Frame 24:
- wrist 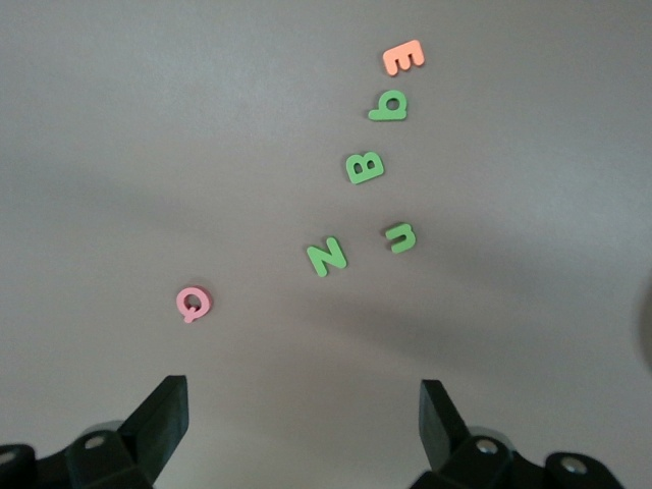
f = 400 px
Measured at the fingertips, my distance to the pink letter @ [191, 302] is 10.5 inches.
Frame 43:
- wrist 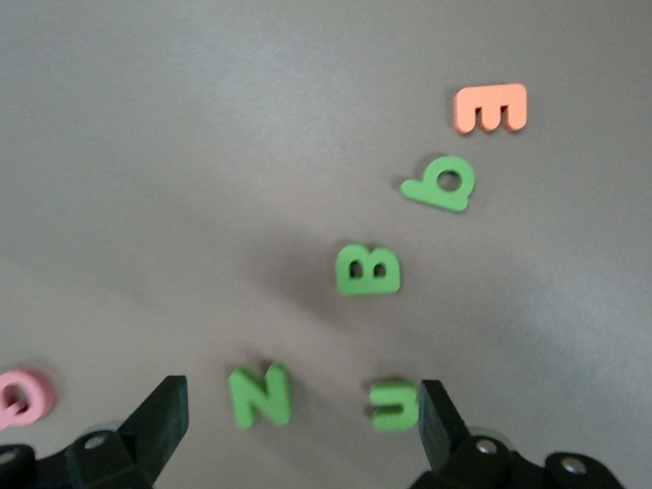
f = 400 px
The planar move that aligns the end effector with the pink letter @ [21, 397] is 6.7 inches left and 1.2 inches down.
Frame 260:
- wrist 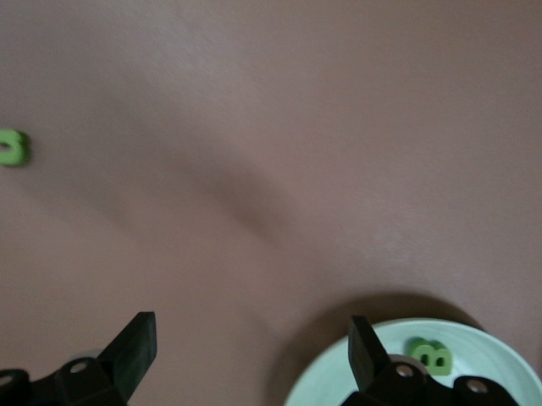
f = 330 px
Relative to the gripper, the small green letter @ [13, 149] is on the left.
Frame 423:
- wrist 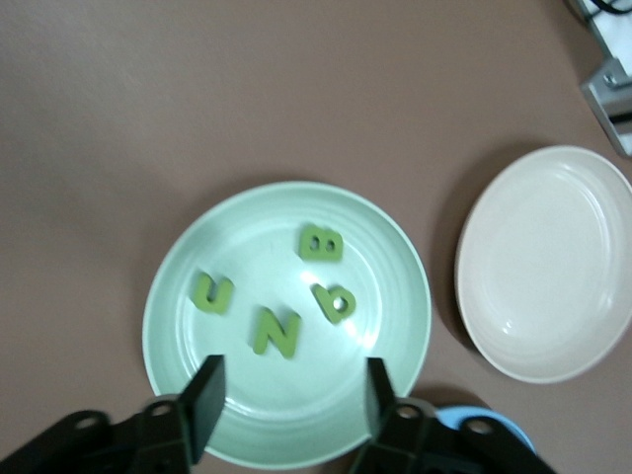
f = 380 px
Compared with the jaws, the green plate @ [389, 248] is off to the right.
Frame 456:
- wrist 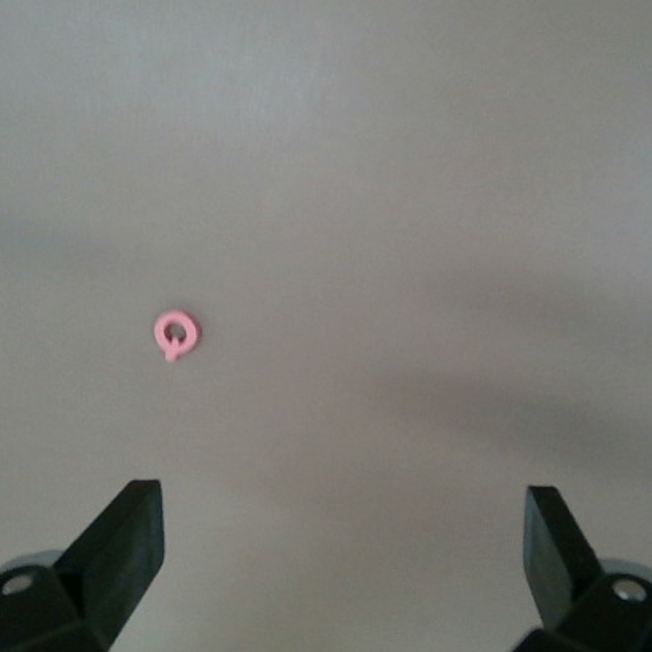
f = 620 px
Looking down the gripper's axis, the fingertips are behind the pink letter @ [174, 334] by 12.2 inches.
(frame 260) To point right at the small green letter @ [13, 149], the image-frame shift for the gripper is up.
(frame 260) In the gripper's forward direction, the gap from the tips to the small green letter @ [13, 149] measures 2.8 inches.
